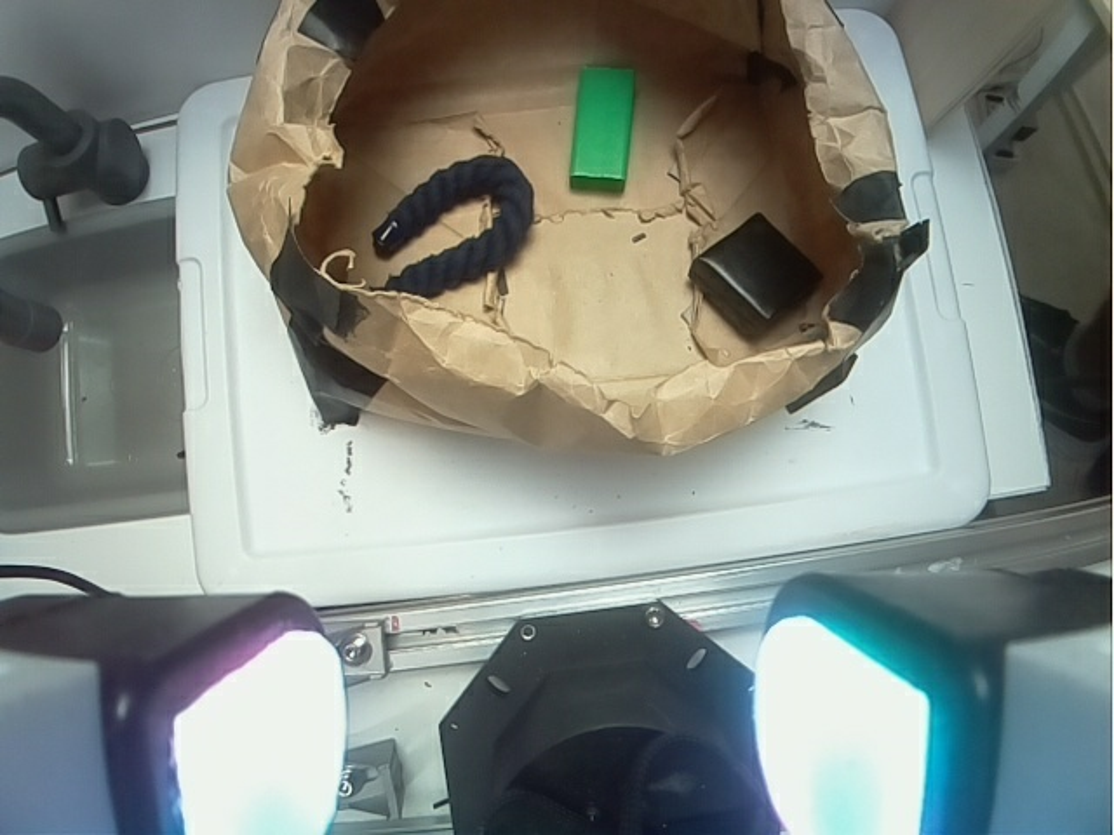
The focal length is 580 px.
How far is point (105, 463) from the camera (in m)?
0.309
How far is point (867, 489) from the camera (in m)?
0.302
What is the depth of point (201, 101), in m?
0.311
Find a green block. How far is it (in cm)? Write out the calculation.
Pixel: (604, 96)
Endpoints: (574, 126), (631, 132)
Apparent span = sqrt((631 - 574)**2 + (132 - 126)**2) = 57 px
Real span ~ 3.1 cm
Depth = focal length * real span / apparent span = 580 * 3.1 / 57 = 31.5 cm
